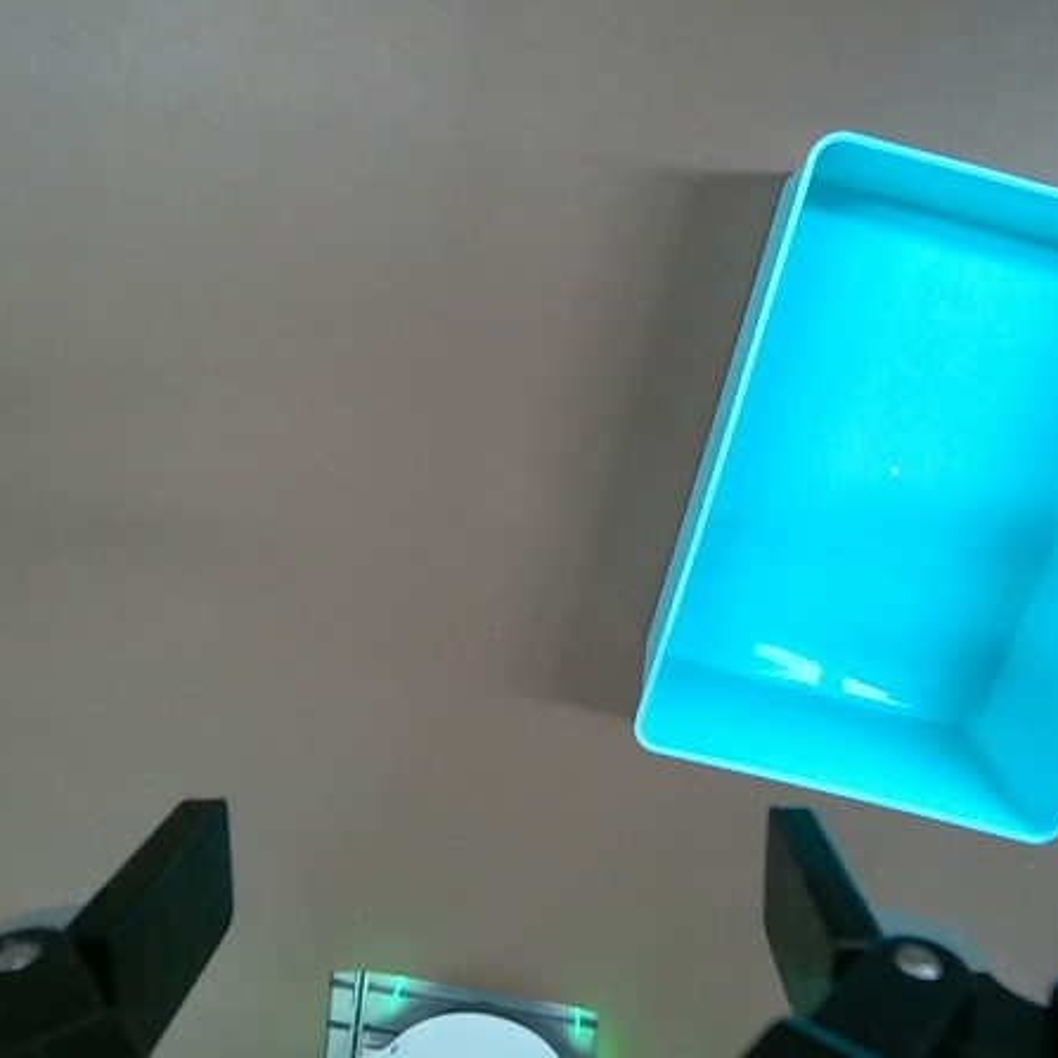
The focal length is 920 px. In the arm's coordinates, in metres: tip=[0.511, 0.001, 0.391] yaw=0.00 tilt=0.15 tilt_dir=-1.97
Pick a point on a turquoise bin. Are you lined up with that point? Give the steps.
Turquoise bin: pixel (739, 491)
Where the gripper would land: (578, 430)
Offset right in the image: about 0.096 m
Offset up in the image: about -0.037 m
Image right, in the arm's axes = (cos(yaw), sin(yaw)) = (cos(0.00), sin(0.00)) = (1.000, 0.000)
Image up, in the arm's axes = (-sin(yaw), cos(yaw)) = (0.000, 1.000)
Move = offset right * image right + offset up * image up = 0.096 * (1.000, 0.000) + (-0.037) * (0.000, 1.000) = (0.096, -0.037) m
Target = tip + move = (0.511, 0.001) + (0.096, -0.037) = (0.607, -0.036) m
Length of the move = sqrt(0.096^2 + (-0.037)^2) = 0.103 m
Lined up (within 0.02 m)? 0.103 >= 0.02, so no
